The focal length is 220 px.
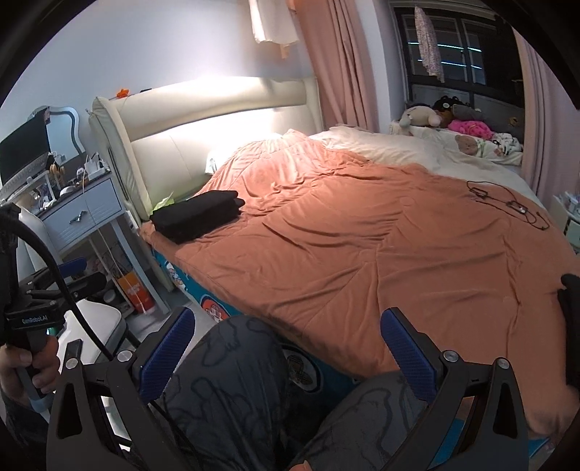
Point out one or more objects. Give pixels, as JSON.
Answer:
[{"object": "white chair", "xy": [94, 319]}]

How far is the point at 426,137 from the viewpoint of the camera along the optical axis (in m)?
1.284

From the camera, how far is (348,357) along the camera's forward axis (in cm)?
32.6

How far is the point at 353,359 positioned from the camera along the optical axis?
1.044ft

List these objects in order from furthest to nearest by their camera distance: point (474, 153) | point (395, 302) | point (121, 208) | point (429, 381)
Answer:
1. point (474, 153)
2. point (121, 208)
3. point (395, 302)
4. point (429, 381)

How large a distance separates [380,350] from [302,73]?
202.3 cm

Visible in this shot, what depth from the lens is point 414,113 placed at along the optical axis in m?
1.305

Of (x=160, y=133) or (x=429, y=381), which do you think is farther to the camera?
(x=160, y=133)

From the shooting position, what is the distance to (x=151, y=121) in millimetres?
925

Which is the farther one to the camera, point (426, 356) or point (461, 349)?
point (461, 349)

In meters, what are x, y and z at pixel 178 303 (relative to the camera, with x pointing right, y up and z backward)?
(-0.557, -0.302, -1.049)

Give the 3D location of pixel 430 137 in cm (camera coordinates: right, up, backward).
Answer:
(99.6, 74.8, -125.6)

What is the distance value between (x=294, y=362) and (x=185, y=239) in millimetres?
488

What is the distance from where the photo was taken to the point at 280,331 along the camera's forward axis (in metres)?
0.424

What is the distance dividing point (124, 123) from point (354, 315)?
48.97 inches

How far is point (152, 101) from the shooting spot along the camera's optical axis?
2.877 ft

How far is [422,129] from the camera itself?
4.277ft

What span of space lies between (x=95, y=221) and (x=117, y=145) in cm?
40.2
